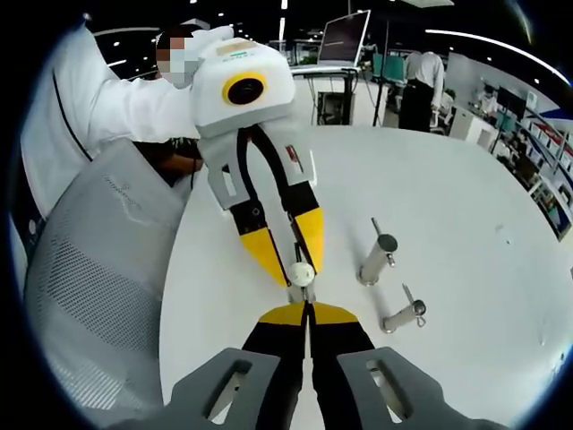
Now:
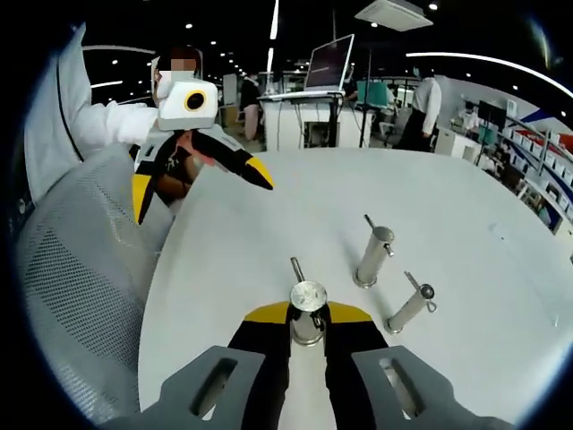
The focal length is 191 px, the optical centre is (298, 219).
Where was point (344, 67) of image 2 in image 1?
[359, 44]
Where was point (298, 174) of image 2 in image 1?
[310, 156]
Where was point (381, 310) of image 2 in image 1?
[379, 309]
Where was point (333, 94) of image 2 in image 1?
[347, 70]
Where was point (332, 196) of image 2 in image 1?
[343, 183]
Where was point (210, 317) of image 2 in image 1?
[223, 308]
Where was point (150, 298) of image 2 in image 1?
[167, 290]
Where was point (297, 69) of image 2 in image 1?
[311, 38]
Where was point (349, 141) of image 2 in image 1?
[363, 116]
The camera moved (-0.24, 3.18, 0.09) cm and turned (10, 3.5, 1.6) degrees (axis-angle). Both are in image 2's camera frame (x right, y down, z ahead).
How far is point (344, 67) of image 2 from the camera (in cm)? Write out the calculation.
Match in image 1: (359, 44)
Lens distortion: too large to triangulate
Estimated depth ≈ 47.3 cm
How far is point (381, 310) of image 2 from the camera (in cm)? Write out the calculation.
Match in image 1: (379, 309)
Lens distortion: too large to triangulate
Estimated depth ≈ 15.3 cm
